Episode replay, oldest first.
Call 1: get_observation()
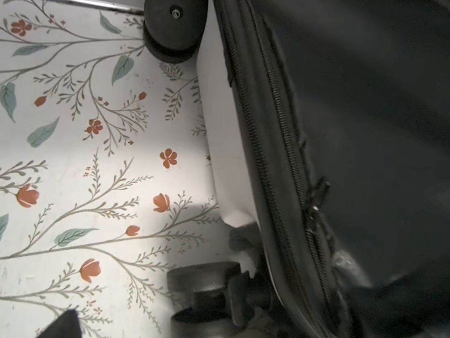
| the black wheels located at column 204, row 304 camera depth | 198mm |
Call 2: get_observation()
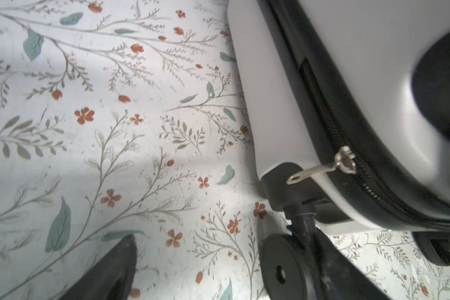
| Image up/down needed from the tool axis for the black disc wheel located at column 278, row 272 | Down |
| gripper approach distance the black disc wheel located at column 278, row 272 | 37mm |
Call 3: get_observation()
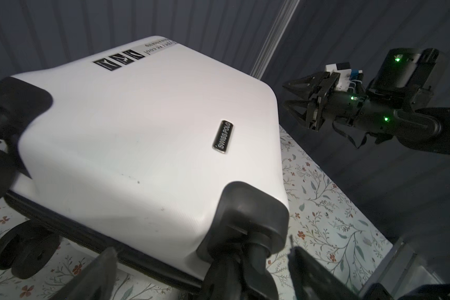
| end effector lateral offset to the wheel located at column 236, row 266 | Right by 26mm |
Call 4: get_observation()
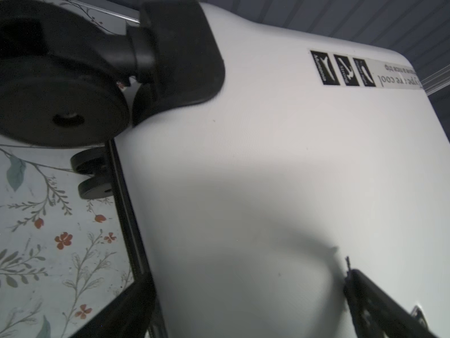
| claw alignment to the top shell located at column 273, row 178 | Right by 12mm; up by 41mm |
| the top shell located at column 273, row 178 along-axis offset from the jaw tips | 25mm |
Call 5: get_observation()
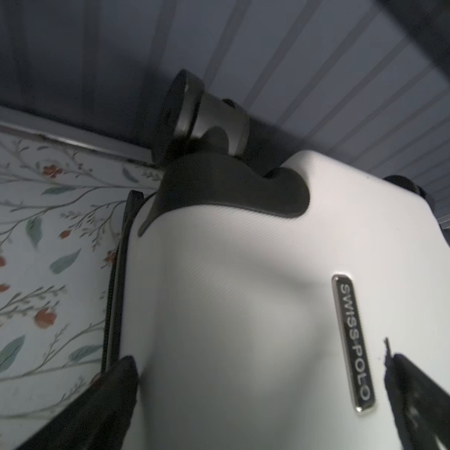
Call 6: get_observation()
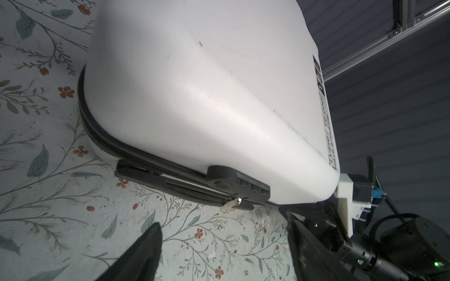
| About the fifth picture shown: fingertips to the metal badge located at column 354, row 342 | 61mm |
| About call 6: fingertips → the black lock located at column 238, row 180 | 56mm |
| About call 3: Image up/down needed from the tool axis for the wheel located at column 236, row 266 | Down |
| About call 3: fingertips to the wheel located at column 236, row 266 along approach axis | 21mm |
